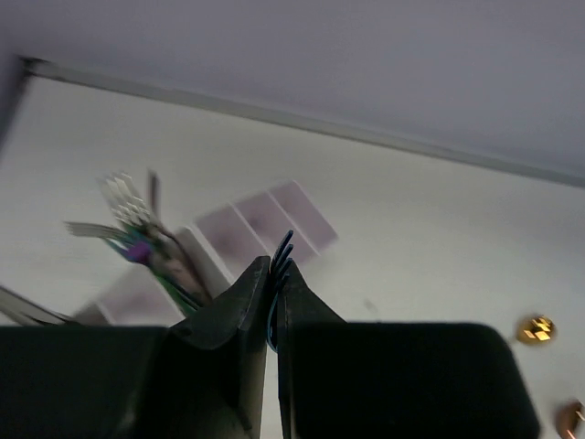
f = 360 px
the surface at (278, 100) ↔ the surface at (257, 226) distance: 250 millimeters
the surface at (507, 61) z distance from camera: 444 millimeters
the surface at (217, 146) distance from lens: 513 millimeters
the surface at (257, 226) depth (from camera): 372 millimeters
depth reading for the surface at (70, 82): 503 millimeters
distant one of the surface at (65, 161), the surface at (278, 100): The surface at (278, 100)
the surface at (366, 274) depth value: 492 millimeters
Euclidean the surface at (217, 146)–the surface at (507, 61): 396 millimeters
